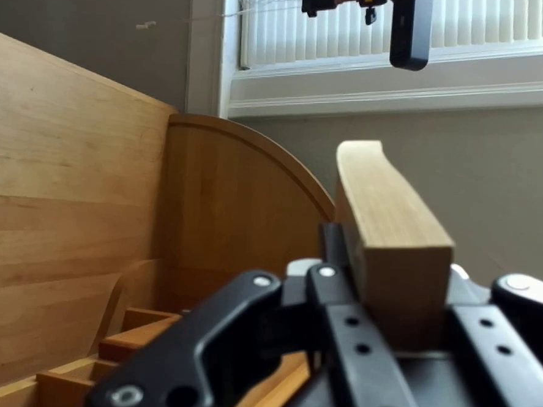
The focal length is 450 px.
From where the picture was taken, the surface at (193, 376) is about 8.8cm away.
Between the surface at (48, 101) and the surface at (288, 131), the one that lies farther from the camera is the surface at (288, 131).
Of the surface at (47, 289) and the surface at (330, 17), the one farther from the camera is the surface at (330, 17).
